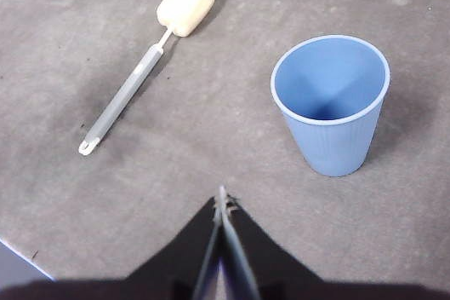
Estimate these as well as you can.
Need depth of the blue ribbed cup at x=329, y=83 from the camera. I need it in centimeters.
32 cm.
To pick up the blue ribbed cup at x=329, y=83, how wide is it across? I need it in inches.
3 in.
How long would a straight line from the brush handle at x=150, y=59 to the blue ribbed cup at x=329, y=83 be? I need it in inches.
10 in.
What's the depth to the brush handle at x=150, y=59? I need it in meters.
0.50 m.
